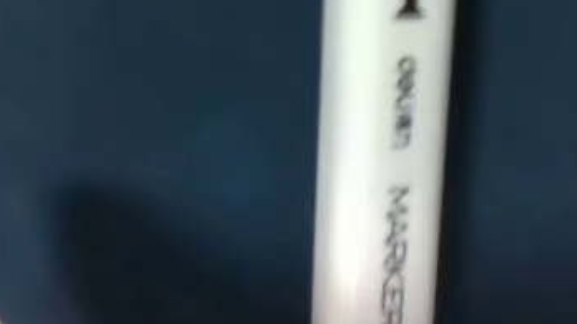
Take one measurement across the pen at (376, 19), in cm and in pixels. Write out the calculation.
Actual size ≈ 1.6 cm
Endpoints: (322, 17), (454, 22)
Size in pixels = √((454 - 322)² + (22 - 17)²) = 132 px
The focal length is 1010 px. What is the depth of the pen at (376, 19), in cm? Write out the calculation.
Depth = focal length · actual size / size in pixels = 1010 · 1.6 / 132 = 12.2 cm
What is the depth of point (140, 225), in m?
0.149
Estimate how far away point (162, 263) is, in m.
0.151
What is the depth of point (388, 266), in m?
0.130
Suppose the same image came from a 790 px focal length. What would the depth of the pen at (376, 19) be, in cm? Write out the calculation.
Depth = focal length · actual size / size in pixels = 790 · 1.6 / 132 = 9.6 cm
